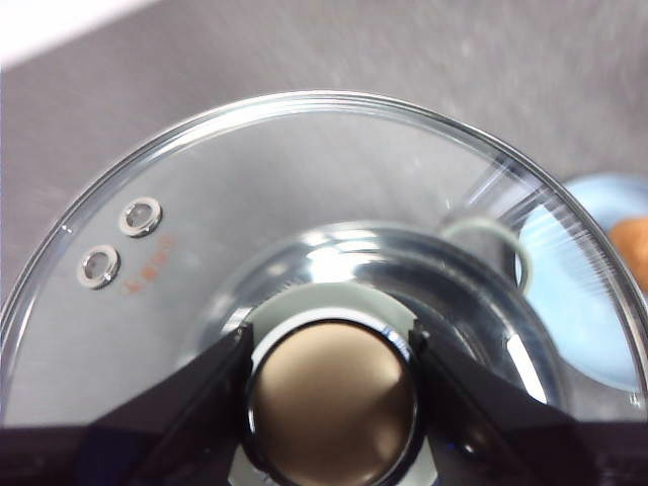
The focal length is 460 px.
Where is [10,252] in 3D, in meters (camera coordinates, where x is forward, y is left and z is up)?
(0.467, 0.325, -0.009)

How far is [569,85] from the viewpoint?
0.501 metres

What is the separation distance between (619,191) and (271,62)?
39.3 cm

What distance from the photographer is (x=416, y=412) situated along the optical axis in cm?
10.0

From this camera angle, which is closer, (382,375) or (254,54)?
(382,375)

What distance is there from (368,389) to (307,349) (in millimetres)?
16

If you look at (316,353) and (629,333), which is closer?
(316,353)

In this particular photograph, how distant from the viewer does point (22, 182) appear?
494 millimetres

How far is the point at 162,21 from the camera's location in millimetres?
564

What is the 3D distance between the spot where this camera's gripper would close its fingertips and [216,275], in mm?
66

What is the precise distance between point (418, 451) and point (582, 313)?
0.380 m

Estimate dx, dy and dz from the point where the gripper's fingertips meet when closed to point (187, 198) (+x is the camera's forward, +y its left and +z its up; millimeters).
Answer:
(46, 56, 44)

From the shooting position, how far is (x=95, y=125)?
1.688 feet

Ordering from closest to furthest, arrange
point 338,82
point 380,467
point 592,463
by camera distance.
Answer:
1. point 592,463
2. point 380,467
3. point 338,82

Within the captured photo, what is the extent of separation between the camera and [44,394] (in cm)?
16.1

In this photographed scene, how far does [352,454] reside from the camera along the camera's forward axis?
9.6cm

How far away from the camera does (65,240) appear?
0.533ft

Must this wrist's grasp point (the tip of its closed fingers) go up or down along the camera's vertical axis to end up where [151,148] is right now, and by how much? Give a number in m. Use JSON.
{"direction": "up", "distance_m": 0.062}

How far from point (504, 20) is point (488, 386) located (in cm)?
55.6

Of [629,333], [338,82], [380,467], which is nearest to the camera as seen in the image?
[380,467]

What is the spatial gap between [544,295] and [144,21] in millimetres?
548

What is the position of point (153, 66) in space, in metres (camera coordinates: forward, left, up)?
(0.540, 0.208, 0.207)

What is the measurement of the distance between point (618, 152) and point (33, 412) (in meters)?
0.527

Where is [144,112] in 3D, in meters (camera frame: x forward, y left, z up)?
(0.516, 0.209, 0.146)

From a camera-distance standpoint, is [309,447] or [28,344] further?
[28,344]

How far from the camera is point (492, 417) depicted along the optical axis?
8.1cm

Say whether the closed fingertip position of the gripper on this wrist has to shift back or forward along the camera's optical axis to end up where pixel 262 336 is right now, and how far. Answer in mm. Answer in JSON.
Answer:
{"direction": "back", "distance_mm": 22}
